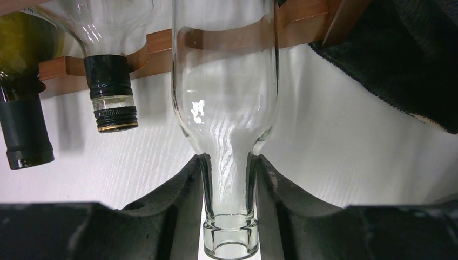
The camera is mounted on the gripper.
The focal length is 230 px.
(1) Would turning the camera right swing it away from or toward the black cap at <29, 151>?
Solution: away from
(2) Turned upside down, would this picture show the wine bottle at <29, 43> on the gripper's right?
Solution: yes
(3) I want a half-size crop that excludes the wine bottle at <29, 43>. Which half do I discard, left or right?
Solution: left
